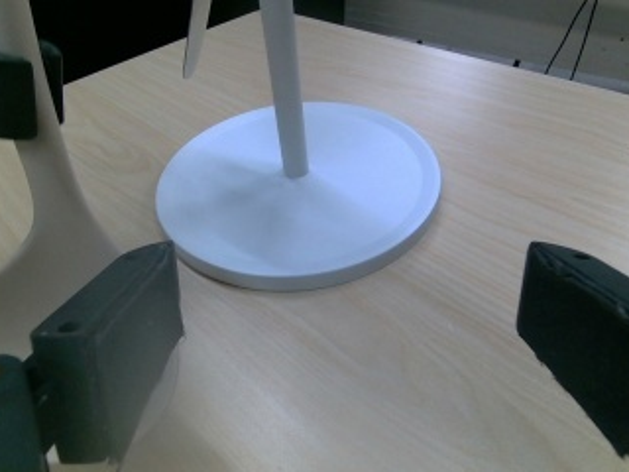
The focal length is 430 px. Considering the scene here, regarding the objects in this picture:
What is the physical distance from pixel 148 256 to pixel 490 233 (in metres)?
0.237

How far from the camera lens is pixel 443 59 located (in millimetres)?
467

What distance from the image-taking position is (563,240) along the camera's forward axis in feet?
0.873

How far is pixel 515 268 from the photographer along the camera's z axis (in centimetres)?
25.2

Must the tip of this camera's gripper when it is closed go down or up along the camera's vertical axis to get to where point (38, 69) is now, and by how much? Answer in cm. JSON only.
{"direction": "up", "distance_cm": 5.4}

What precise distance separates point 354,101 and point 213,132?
0.463 ft

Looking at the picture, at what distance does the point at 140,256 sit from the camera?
9.0cm

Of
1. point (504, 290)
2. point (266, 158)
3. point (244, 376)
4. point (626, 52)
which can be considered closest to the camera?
point (244, 376)

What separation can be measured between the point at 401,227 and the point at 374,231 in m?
0.017

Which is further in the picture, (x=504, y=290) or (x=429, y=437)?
(x=504, y=290)

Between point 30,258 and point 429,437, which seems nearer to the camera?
point 30,258

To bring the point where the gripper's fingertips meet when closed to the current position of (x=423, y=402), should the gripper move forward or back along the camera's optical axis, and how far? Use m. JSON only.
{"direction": "forward", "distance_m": 0.086}

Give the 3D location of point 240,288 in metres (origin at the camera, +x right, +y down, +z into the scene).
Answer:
(-0.044, 0.031, 0.256)

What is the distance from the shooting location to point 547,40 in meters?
1.259

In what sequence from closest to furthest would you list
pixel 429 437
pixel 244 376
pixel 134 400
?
pixel 134 400 → pixel 429 437 → pixel 244 376

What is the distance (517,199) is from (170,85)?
37.8 centimetres

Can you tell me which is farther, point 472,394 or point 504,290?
point 504,290

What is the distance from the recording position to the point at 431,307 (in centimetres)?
23.7

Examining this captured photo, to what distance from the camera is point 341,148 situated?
336 mm

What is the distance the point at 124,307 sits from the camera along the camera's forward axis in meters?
0.072

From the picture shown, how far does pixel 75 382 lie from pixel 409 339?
0.184 meters

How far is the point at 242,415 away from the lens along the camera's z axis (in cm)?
20.0

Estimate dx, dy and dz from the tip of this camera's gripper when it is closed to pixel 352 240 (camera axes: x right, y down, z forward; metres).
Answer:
(0.015, -0.003, 0.150)

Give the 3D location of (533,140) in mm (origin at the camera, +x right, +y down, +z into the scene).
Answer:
(178, -77, 346)

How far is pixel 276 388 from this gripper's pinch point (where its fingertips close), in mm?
121

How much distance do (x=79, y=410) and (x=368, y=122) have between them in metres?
0.331

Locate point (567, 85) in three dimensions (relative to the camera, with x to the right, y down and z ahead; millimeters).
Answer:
(242, -144, 407)
